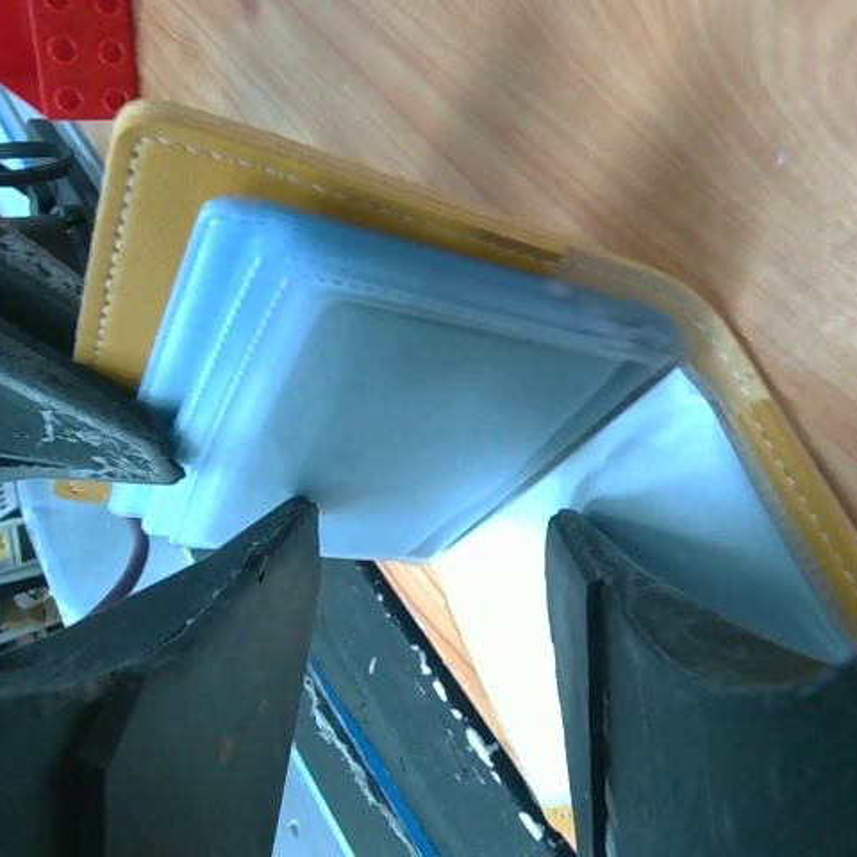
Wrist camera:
The gap from the gripper tips to the red block is around 23.1 cm.
